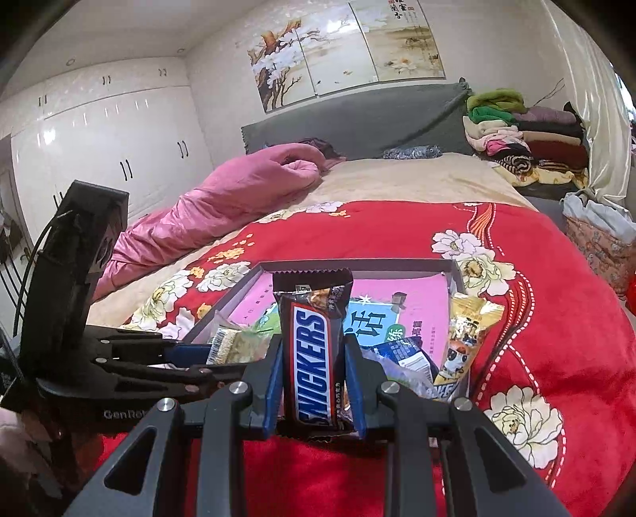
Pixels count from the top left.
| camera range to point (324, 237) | 20 inches |
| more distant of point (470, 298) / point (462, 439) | Point (470, 298) |
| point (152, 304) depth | 16 inches |
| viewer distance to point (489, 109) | 39 inches |
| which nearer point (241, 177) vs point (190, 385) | Point (190, 385) |
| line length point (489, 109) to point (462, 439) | 72 inches |
